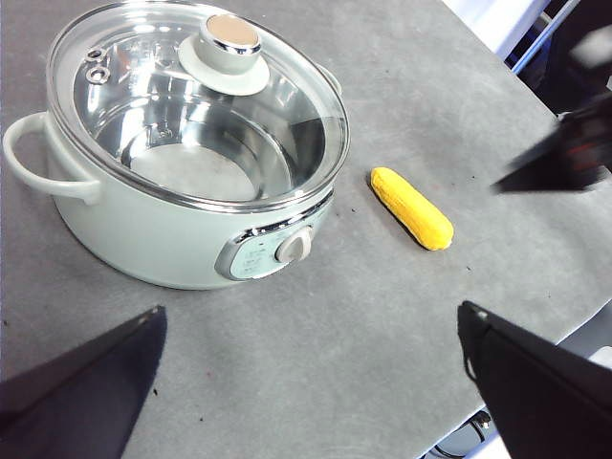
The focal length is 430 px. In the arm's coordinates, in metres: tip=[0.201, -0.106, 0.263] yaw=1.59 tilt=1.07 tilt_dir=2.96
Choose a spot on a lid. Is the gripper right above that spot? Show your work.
Lid: pixel (205, 112)
Spot straight below the gripper: below the image
Gap right in the image ≈ -0.053 m
Gap up in the image ≈ 0.324 m
Image right, in the arm's axes = (cos(yaw), sin(yaw)) = (cos(1.59), sin(1.59)) = (-0.019, 1.000)
Image up, in the arm's axes = (-sin(yaw), cos(yaw)) = (-1.000, -0.019)
Move = gap right × image right + gap up × image up = -0.053 × (-0.019, 1.000) + 0.324 × (-1.000, -0.019) = (-0.323, -0.059) m
Goal = tip + move = (0.201, -0.106) + (-0.323, -0.059) = (-0.122, -0.165) m
Length of the move = √((-0.323)² + (-0.059)²) = 0.328 m
Lined up (within 0.02 m)? 0.328 ≥ 0.02, so no
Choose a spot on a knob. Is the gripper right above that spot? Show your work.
Knob: pixel (294, 249)
Spot straight below the gripper: below the image
Gap right in the image ≈ 0.043 m
Gap up in the image ≈ 0.154 m
Image right, in the arm's axes = (cos(yaw), sin(yaw)) = (cos(1.59), sin(1.59)) = (-0.019, 1.000)
Image up, in the arm's axes = (-sin(yaw), cos(yaw)) = (-1.000, -0.019)
Move = gap right × image right + gap up × image up = 0.043 × (-0.019, 1.000) + 0.154 × (-1.000, -0.019) = (-0.155, 0.040) m
Goal = tip + move = (0.201, -0.106) + (-0.155, 0.040) = (0.046, -0.066) m
Length of the move = √((-0.155)² + 0.040²) = 0.160 m
Lined up (within 0.02 m)? 0.160 ≥ 0.02, so no
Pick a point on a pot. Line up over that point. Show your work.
Pot: pixel (196, 134)
Spot straight below the gripper: below the image
Gap right in the image ≈ -0.058 m
Gap up in the image ≈ 0.320 m
Image right, in the arm's axes = (cos(yaw), sin(yaw)) = (cos(1.59), sin(1.59)) = (-0.019, 1.000)
Image up, in the arm's axes = (-sin(yaw), cos(yaw)) = (-1.000, -0.019)
Move = gap right × image right + gap up × image up = -0.058 × (-0.019, 1.000) + 0.320 × (-1.000, -0.019) = (-0.319, -0.064) m
Goal = tip + move = (0.201, -0.106) + (-0.319, -0.064) = (-0.118, -0.170) m
Length of the move = √((-0.319)² + (-0.064)²) = 0.325 m
Already lined up (within 0.02 m)? 0.325 ≥ 0.02, so no
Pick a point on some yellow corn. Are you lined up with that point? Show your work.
Yellow corn: pixel (422, 217)
Spot straight below the gripper: below the image
Gap right in the image ≈ 0.221 m
Gap up in the image ≈ 0.282 m
Image right, in the arm's axes = (cos(yaw), sin(yaw)) = (cos(1.59), sin(1.59)) = (-0.019, 1.000)
Image up, in the arm's axes = (-sin(yaw), cos(yaw)) = (-1.000, -0.019)
Move = gap right × image right + gap up × image up = 0.221 × (-0.019, 1.000) + 0.282 × (-1.000, -0.019) = (-0.286, 0.216) m
Goal = tip + move = (0.201, -0.106) + (-0.286, 0.216) = (-0.085, 0.110) m
Length of the move = √((-0.286)² + 0.216²) = 0.358 m
Lined up (within 0.02 m)? 0.358 ≥ 0.02, so no
